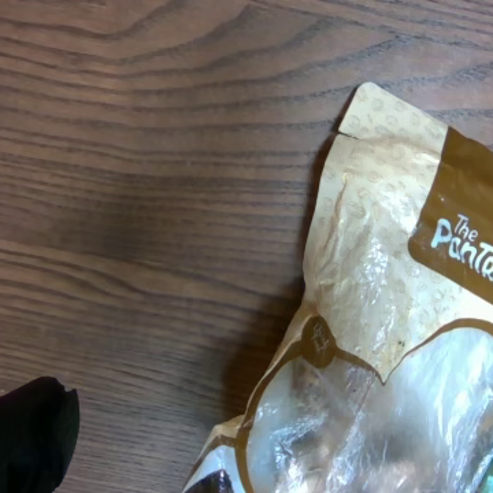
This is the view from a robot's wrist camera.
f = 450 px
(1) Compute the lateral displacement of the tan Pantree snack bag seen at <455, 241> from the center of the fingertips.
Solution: right 7.1 cm
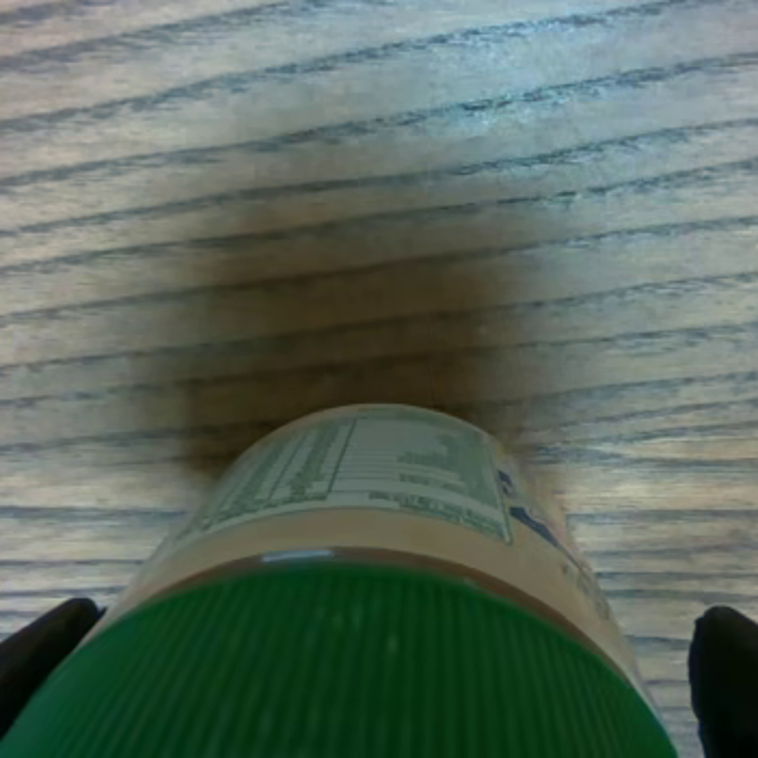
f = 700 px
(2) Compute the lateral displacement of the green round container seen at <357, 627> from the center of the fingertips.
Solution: left 0.5 cm
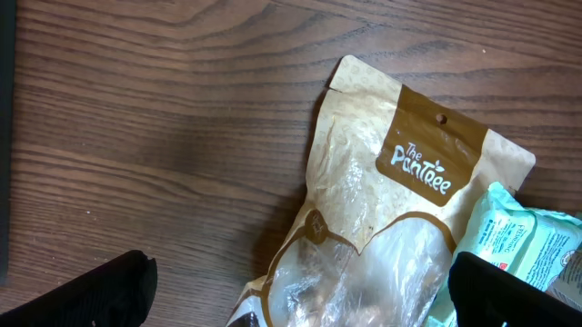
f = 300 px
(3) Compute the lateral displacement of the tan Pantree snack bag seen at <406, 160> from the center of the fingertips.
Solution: right 7.1 cm
